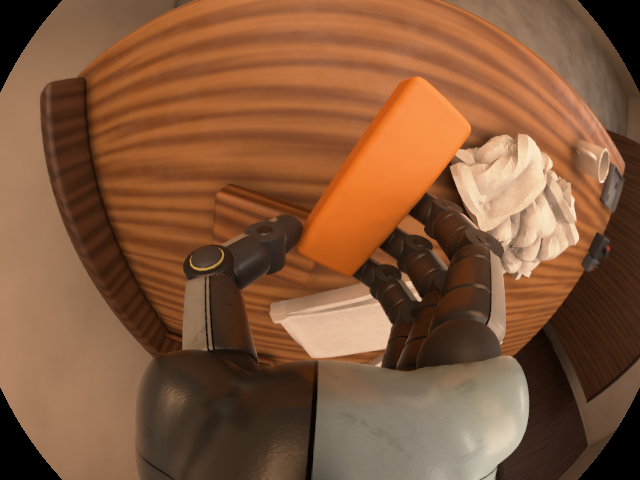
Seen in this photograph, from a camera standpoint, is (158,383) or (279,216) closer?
(158,383)

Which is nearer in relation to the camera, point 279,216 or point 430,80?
point 279,216

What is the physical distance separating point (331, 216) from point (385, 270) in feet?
0.200

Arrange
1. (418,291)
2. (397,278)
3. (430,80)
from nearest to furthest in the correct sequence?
1. (418,291)
2. (397,278)
3. (430,80)

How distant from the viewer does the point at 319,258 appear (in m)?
0.148

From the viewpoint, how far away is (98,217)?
12.78 inches

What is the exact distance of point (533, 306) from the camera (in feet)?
1.569

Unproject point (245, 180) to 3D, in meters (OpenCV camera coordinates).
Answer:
(-0.120, -0.096, 0.318)

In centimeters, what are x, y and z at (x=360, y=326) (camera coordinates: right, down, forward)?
(9.4, 20.0, 45.8)

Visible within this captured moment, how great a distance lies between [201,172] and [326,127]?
220mm

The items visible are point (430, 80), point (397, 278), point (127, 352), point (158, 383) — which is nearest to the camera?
point (158, 383)

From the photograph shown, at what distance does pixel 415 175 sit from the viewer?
0.111 metres

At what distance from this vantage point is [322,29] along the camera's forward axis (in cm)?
18.8

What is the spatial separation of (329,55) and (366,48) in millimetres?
53

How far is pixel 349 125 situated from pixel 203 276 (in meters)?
0.269

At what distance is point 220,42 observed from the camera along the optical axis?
193mm

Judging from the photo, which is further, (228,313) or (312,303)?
(312,303)

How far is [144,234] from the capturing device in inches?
15.41

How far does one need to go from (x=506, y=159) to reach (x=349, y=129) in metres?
0.235

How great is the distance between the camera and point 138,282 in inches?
19.61

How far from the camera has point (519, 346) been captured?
66.2 centimetres

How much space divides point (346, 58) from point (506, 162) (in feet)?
0.858

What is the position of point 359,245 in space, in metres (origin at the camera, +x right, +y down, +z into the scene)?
(0.026, 0.004, 0.140)
